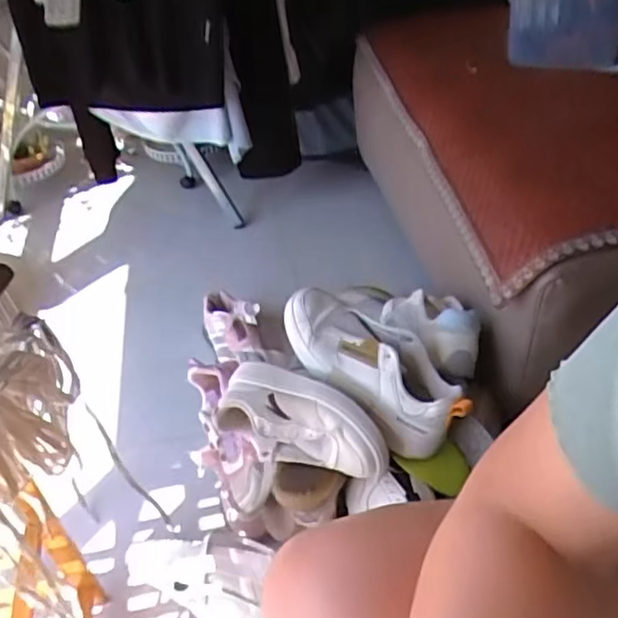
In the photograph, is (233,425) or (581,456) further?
(233,425)

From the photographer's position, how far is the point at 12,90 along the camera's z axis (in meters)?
1.622

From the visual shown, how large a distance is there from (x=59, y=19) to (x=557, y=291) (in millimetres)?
851

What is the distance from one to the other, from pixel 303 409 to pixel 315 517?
152 millimetres

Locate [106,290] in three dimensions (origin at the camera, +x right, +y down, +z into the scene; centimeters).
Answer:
(-47.0, -4.3, 148.5)

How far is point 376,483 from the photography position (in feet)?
2.784

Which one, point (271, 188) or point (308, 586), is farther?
point (271, 188)

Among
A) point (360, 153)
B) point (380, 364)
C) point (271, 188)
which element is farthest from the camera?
point (360, 153)

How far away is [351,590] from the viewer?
1.271 ft

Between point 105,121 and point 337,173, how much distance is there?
62.8 cm

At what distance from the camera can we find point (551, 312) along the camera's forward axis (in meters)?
0.826

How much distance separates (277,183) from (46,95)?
0.531 meters

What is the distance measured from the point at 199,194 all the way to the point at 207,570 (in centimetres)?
109.2

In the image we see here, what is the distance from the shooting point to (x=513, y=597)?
301mm

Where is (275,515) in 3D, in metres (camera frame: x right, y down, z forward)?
(-0.049, 0.302, 0.937)

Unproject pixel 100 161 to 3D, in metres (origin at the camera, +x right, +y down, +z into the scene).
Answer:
(-0.492, -0.347, 1.506)

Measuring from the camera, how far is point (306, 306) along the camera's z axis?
0.910m

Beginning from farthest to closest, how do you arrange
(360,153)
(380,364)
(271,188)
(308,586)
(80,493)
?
(360,153) > (271,188) > (80,493) > (380,364) > (308,586)

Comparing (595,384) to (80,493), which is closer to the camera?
(595,384)

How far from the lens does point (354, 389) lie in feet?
2.744

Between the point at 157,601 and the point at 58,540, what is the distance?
18.4cm

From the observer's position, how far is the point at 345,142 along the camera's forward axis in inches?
82.40

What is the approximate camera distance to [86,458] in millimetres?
1036
